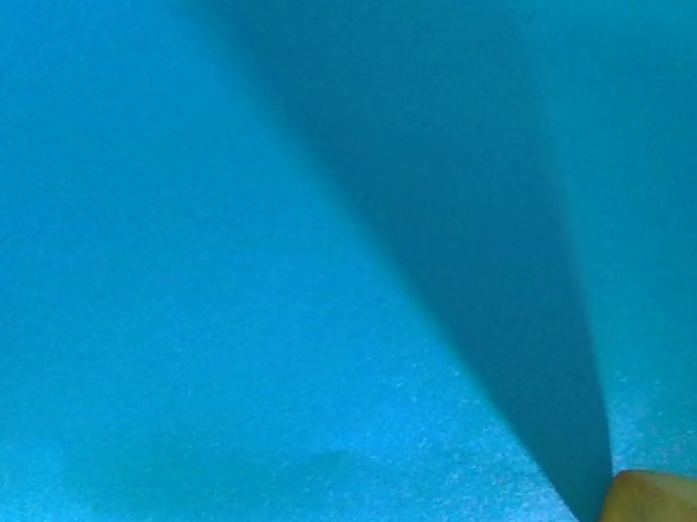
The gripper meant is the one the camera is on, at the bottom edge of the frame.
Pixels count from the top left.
[request] How far should the end effector advance along its axis to be level with the sheet near column 233, row 196 (mm)?
[reply] 10 mm
[request] What's the planar correction from the current tool axis to the sheet near column 233, row 196 (mm)?
[reply] Left 6 mm / up 42 mm
